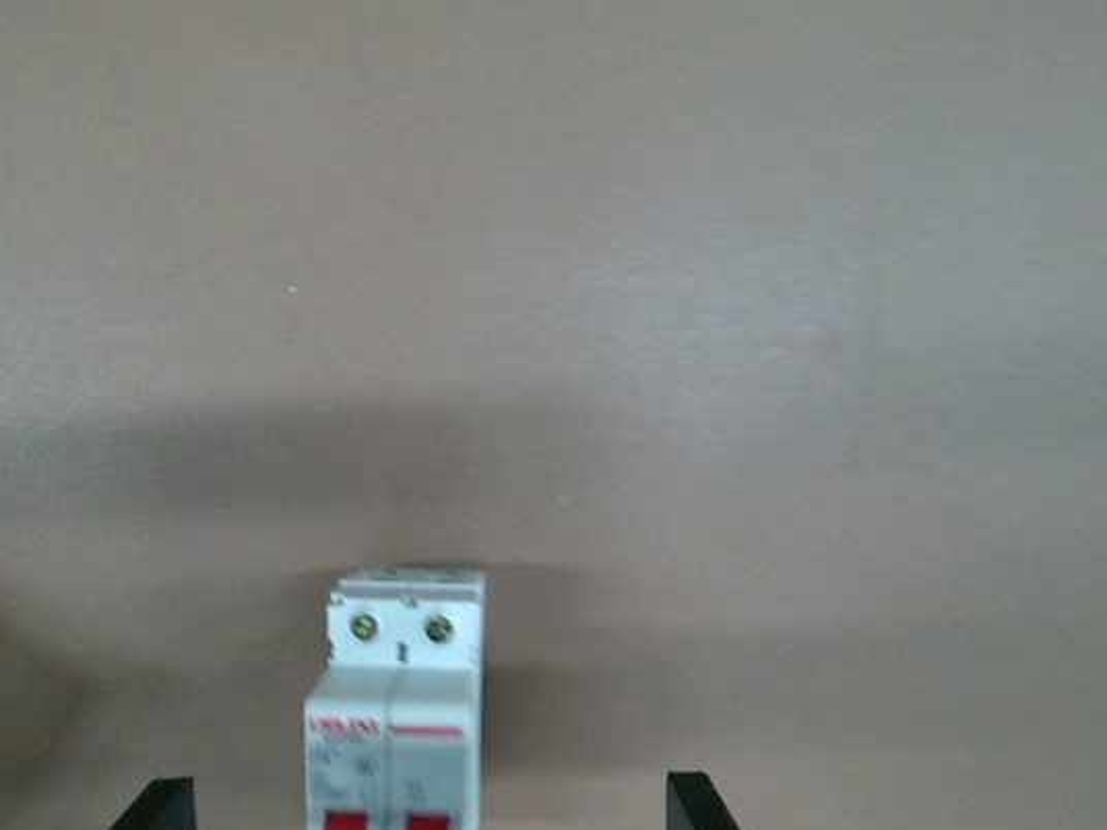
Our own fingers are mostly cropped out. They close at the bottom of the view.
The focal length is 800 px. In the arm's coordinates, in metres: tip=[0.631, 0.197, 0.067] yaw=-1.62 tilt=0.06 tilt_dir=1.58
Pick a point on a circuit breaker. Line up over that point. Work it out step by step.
Circuit breaker: at (395, 740)
Where the gripper would land: (437, 766)
Gap right in the image ~ -0.009 m
Gap up in the image ~ 0.006 m
Image right, in the arm's axes = (cos(yaw), sin(yaw)) = (cos(-1.62), sin(-1.62)) = (-0.049, -0.999)
Image up, in the arm's axes = (-sin(yaw), cos(yaw)) = (0.999, -0.049)
Move = gap right * image right + gap up * image up = -0.009 * (-0.049, -0.999) + 0.006 * (0.999, -0.049) = (0.006, 0.009) m
Target = tip + move = (0.631, 0.197) + (0.006, 0.009) = (0.637, 0.206) m
Length of the move = sqrt(0.006**2 + 0.009**2) = 0.011 m
Lined up to begin with (within 0.02 m)? 0.011 < 0.02, so yes
